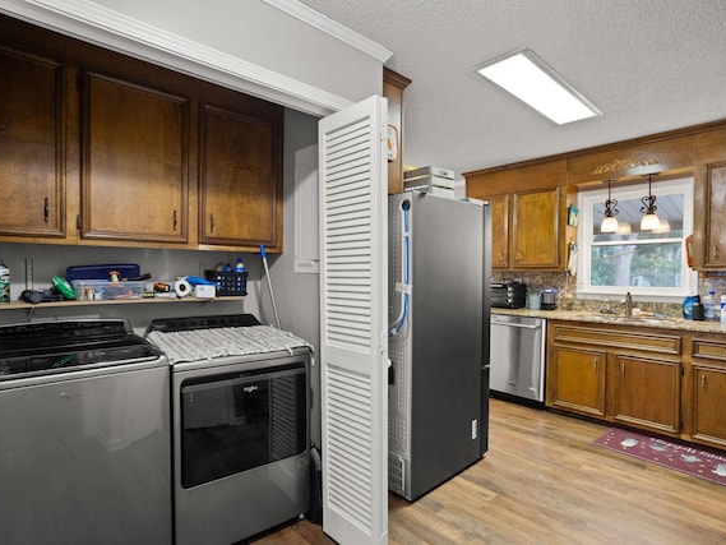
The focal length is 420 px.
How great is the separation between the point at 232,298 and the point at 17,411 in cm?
117

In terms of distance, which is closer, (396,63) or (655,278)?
(396,63)

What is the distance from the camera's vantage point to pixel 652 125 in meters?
3.30

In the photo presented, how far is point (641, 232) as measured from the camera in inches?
158

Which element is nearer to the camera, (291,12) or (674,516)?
(291,12)

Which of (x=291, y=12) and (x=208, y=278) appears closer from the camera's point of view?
(x=291, y=12)

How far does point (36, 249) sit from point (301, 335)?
136cm

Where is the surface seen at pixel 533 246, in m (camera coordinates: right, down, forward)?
(1.72, -0.26, 4.26)

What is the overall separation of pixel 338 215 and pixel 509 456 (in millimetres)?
2141

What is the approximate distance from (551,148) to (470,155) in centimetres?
73

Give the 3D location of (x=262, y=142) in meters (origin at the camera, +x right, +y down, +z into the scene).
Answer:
(-0.60, -0.77, 2.44)

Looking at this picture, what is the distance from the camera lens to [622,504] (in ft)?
7.66

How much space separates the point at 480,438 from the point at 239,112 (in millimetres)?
2536

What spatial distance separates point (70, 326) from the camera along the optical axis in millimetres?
1957

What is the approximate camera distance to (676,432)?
3.15 meters

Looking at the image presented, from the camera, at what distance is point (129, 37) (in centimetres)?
134

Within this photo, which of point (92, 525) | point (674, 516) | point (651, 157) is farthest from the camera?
point (651, 157)

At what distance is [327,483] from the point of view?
2025mm

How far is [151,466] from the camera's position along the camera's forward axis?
64.6 inches

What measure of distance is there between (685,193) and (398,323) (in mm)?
3175

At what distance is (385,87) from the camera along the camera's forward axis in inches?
96.7

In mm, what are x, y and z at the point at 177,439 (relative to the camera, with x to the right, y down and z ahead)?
(-774, 699, 1723)

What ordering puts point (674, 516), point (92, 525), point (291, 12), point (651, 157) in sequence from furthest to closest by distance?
point (651, 157), point (674, 516), point (291, 12), point (92, 525)
